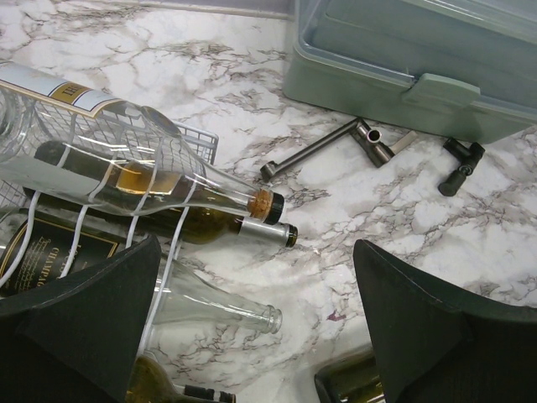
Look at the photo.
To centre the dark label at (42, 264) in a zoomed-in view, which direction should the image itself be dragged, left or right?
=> Right.
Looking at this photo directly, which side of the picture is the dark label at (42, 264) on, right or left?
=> Left.
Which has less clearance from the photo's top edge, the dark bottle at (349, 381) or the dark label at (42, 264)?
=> The dark label.
